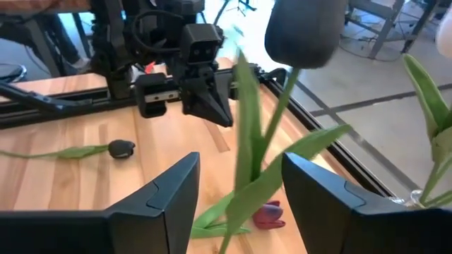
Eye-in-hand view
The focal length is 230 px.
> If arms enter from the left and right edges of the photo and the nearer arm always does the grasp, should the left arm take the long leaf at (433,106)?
no
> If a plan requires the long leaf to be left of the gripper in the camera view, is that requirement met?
no
